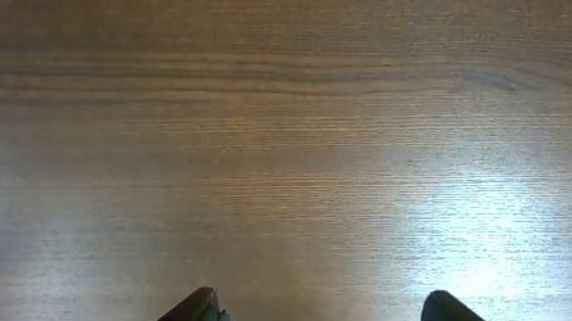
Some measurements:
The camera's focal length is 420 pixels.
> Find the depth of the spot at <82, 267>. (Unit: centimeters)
37.6 cm.
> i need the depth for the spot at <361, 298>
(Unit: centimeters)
37.3 cm.
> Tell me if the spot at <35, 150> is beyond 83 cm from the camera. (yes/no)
No.
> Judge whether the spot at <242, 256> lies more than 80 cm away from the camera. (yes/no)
No.
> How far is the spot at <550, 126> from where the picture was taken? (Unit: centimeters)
30.6 cm.
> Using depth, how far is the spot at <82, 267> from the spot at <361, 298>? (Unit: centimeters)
24.6 cm.
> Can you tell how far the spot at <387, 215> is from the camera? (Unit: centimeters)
34.2 cm.
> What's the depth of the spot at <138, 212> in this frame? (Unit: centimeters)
35.3 cm.
